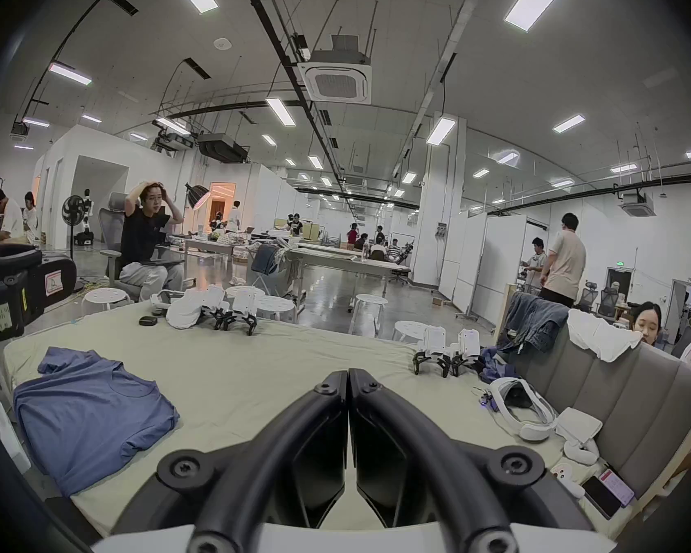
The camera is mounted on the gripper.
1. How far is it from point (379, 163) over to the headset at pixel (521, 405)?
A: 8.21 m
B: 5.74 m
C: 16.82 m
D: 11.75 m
A
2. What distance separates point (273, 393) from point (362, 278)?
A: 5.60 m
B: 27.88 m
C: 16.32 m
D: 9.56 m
A
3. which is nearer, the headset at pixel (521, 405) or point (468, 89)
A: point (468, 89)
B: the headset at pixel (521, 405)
B
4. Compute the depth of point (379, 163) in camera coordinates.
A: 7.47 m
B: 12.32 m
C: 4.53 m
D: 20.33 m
A
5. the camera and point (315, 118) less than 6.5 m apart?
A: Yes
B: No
A
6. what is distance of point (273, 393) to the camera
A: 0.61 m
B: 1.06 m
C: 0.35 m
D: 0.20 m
A
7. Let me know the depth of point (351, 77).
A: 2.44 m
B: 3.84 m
A
